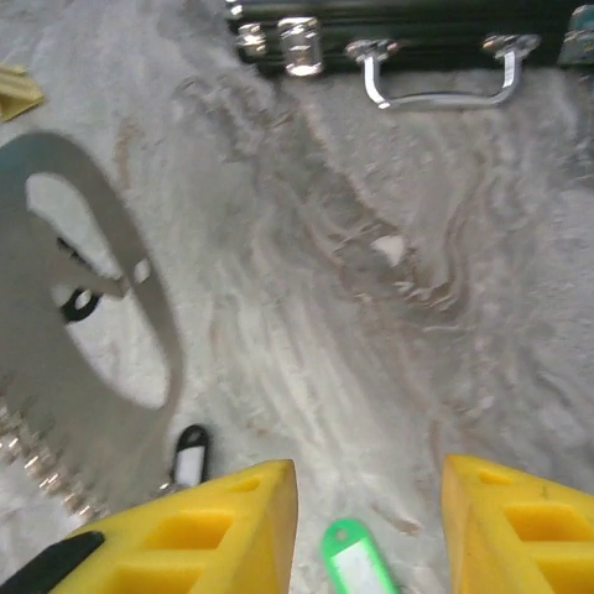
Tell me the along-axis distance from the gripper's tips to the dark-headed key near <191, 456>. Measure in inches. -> 4.4 inches in the pointing direction.
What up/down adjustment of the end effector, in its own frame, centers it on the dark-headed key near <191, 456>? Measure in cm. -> The gripper's vertical error to the dark-headed key near <191, 456>, expressed in its own frame, is 9.9 centimeters down.
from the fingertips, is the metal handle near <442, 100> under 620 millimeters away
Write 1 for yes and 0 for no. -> 1
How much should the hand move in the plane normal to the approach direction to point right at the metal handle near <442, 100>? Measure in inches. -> To line the gripper up with the metal handle near <442, 100> in its own frame, it should move 2.1 inches to the right and 2.1 inches up.
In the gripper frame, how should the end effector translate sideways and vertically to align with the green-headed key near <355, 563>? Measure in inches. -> Move the gripper 0.2 inches to the left and 4.9 inches down.
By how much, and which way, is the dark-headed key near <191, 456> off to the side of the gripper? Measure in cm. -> Estimate: 8.6 centimeters to the left.
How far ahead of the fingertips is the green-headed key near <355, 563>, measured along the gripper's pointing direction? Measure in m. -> About 0.072 meters along the axis.
